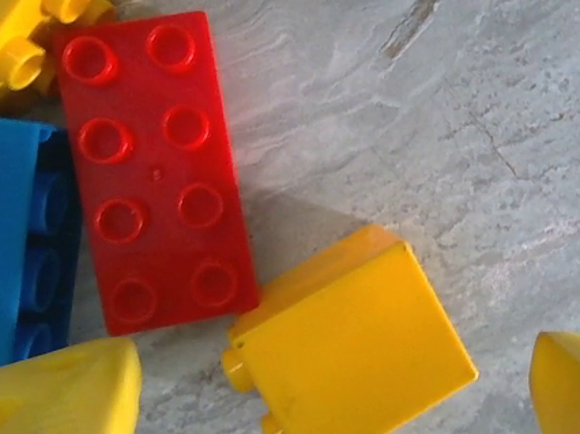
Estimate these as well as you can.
Setting something down next to the yellow lego at (350,347) but not between the yellow lego at (350,347) and the red lego at (138,82), which side of the yellow lego at (350,347) should it go, right or left?
Right.
If a person looks straight into the lens, is the red lego at (138,82) on their left side relative to the yellow lego at (350,347)?
No.
